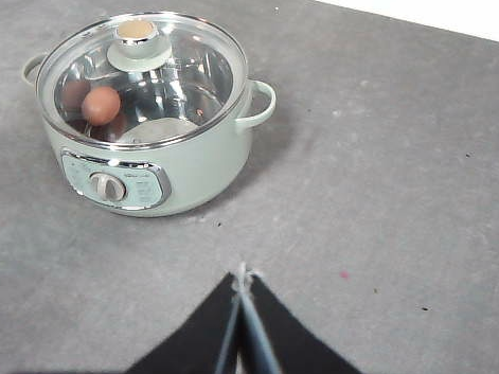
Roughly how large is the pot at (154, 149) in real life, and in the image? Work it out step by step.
Real size ~ 23.4 cm
Edges: (57, 159), (246, 64)
Apparent size = sqrt((246 - 57)**2 + (159 - 64)**2) = 212 px
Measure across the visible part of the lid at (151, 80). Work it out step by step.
Real size ~ 23.5 cm
Edges: (37, 80), (245, 80)
Apparent size = 245 - 37 = 208 px
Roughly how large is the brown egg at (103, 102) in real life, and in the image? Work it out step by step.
Real size ~ 5.1 cm
Edges: (87, 119), (116, 90)
Apparent size = sqrt((116 - 87)**2 + (119 - 90)**2) = 41 px
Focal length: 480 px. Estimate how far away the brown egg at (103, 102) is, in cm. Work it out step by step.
Depth = focal length * real size / apparent size = 480 * 5.1 / 41 = 59.7 cm
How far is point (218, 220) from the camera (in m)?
0.579
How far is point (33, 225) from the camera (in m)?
0.576
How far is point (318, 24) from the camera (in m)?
0.821
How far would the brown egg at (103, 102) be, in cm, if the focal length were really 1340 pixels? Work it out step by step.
Depth = focal length * real size / apparent size = 1340 * 5.1 / 41 = 166.7 cm
